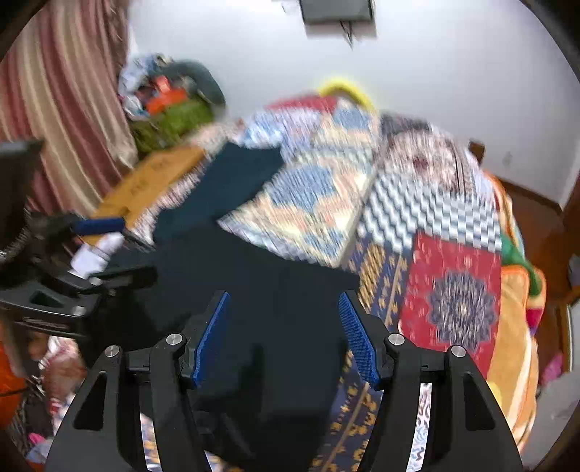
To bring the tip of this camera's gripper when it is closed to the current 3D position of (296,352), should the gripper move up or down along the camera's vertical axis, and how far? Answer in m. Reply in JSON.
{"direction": "down", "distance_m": 0.059}

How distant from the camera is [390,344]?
7.0 centimetres

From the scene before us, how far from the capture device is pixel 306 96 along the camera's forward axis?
26.14 inches

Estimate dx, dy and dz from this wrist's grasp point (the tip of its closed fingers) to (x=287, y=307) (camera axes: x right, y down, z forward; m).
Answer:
(0.003, 0.025, 0.075)

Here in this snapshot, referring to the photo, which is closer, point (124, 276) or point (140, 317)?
point (124, 276)

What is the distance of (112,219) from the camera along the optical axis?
0.175 m

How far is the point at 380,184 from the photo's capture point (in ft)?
1.096

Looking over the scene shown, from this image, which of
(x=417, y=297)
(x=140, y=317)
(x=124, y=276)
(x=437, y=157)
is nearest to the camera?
(x=124, y=276)

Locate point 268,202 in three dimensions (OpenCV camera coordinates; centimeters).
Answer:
(-2.2, -5.6, 32.2)

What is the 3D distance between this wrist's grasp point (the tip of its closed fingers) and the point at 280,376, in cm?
8.2

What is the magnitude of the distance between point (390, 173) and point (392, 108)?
1126mm

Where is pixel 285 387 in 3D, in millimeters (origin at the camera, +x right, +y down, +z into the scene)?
(2, 119, 155)

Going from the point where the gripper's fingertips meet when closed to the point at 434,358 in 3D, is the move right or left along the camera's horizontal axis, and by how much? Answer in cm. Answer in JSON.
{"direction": "right", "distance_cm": 5.7}

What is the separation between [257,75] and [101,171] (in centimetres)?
129.9

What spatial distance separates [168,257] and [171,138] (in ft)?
4.643

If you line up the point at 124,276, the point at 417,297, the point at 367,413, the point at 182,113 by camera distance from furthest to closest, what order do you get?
the point at 182,113 > the point at 417,297 > the point at 367,413 > the point at 124,276

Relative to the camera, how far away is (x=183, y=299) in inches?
8.35

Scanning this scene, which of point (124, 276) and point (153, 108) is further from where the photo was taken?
point (153, 108)

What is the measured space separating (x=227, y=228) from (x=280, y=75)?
1371 mm

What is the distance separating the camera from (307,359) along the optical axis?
0.172 m

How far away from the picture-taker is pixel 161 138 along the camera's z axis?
51.96 inches

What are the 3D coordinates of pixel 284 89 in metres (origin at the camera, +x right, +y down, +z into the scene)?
(0.008, -1.004, 1.242)

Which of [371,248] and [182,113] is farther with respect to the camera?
[182,113]

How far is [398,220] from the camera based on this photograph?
0.308 metres

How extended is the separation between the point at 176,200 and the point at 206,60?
142.3 centimetres

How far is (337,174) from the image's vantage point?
1.178ft

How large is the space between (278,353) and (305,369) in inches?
1.07
